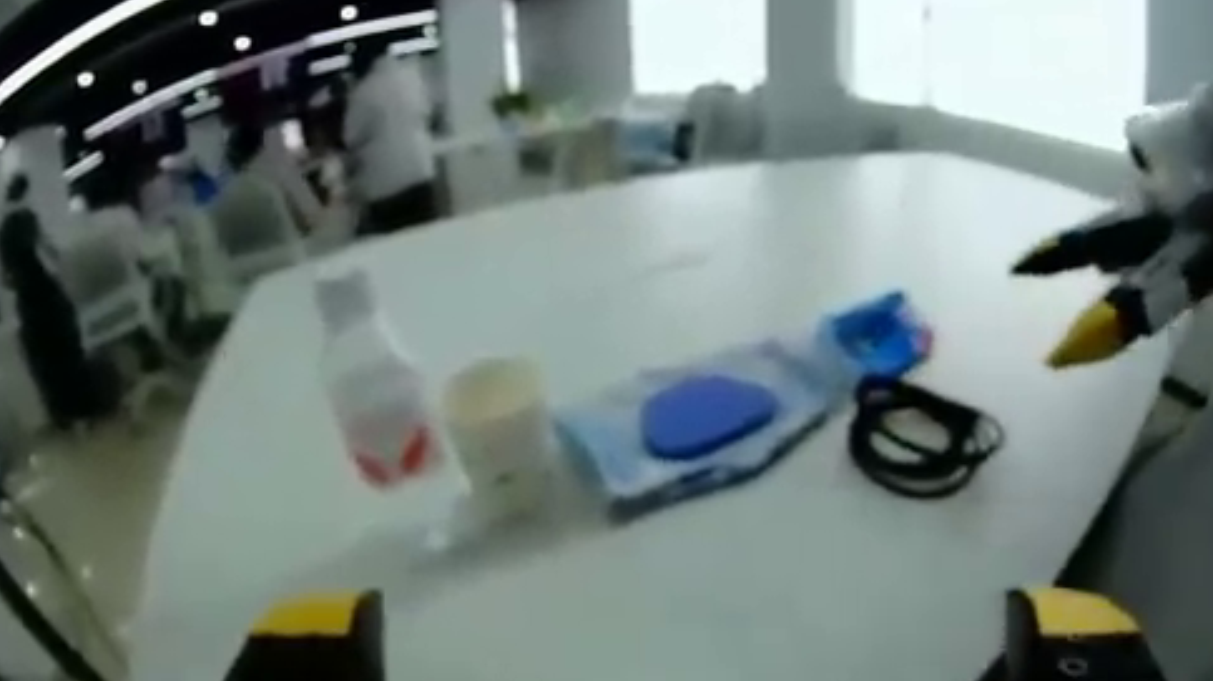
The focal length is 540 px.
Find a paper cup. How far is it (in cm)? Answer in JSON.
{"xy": [495, 413], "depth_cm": 29.6}
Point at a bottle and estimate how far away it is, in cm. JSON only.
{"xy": [372, 375], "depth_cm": 23.8}
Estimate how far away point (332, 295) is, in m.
0.22
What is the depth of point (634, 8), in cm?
397.4
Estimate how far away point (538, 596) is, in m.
0.27
